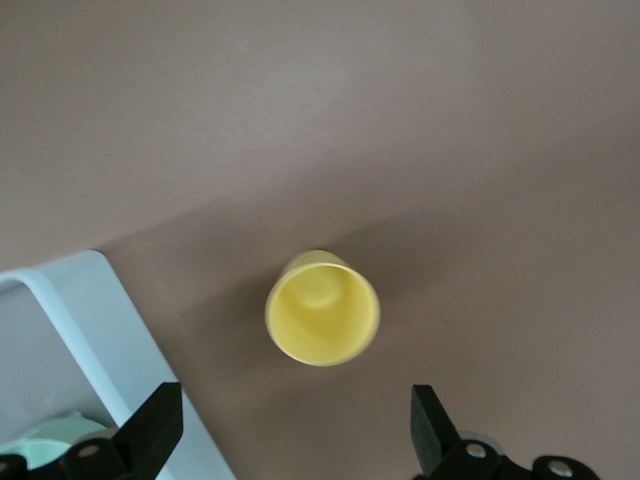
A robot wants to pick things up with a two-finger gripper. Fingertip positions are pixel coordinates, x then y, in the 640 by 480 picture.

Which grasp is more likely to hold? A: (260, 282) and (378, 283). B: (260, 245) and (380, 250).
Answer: A

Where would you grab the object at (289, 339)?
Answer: [[261, 313], [376, 288]]

